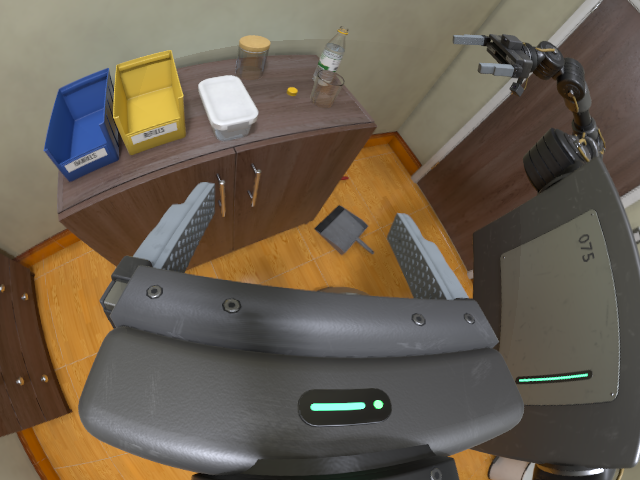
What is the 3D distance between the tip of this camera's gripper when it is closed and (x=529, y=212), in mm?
340

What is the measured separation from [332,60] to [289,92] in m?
0.168

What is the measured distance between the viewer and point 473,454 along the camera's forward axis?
1152 mm

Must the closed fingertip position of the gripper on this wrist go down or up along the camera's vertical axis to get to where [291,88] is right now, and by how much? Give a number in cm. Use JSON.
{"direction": "up", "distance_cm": 43.0}

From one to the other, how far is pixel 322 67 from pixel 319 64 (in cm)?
1.6

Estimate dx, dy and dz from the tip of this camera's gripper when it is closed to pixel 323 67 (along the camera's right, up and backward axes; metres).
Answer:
(0.019, 0.513, -0.511)

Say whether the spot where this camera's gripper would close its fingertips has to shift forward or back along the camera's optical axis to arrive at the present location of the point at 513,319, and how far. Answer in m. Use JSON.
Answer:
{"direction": "forward", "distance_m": 0.104}

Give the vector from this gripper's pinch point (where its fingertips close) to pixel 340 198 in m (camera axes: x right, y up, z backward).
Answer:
(0.134, 0.238, -1.405)

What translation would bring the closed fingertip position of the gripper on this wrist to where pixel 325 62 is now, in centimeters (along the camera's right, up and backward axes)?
(2.5, 52.0, -49.3)

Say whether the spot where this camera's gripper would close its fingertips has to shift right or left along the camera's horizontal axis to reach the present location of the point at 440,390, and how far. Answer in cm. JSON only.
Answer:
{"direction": "right", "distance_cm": 3.6}

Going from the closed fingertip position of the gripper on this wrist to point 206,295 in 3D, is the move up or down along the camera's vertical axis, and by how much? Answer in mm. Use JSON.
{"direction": "down", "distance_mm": 31}

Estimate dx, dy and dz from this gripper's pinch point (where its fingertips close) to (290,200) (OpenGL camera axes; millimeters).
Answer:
(-103, 132, -799)

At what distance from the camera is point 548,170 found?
10.98 inches

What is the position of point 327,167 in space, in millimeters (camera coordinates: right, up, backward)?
(25, 246, -845)

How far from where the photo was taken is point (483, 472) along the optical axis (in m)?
1.102

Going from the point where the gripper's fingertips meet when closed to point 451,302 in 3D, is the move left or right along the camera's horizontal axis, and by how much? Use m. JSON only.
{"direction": "right", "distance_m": 0.051}

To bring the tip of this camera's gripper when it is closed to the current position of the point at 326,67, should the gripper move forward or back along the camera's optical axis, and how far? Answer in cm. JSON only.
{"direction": "forward", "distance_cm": 50.8}

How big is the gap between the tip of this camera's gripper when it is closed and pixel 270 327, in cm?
10.3

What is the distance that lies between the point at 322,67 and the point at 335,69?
0.042 meters

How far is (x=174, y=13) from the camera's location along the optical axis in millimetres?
415
